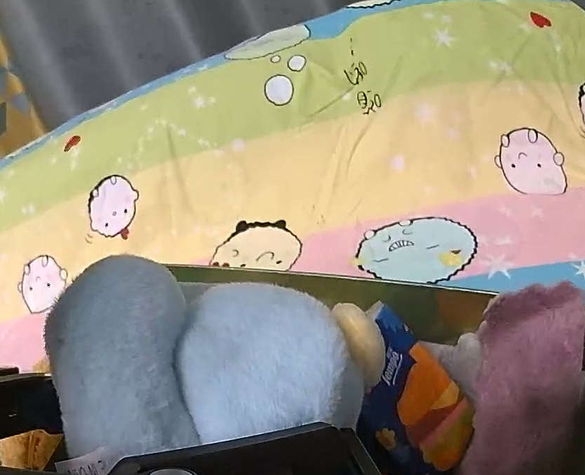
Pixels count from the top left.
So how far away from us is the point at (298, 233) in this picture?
0.414m
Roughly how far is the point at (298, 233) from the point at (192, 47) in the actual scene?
0.534m
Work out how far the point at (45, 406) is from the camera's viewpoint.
0.108m
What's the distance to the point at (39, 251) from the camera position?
0.459m
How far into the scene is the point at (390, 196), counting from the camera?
0.403m
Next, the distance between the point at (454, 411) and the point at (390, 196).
0.276m
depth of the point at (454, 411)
0.149m
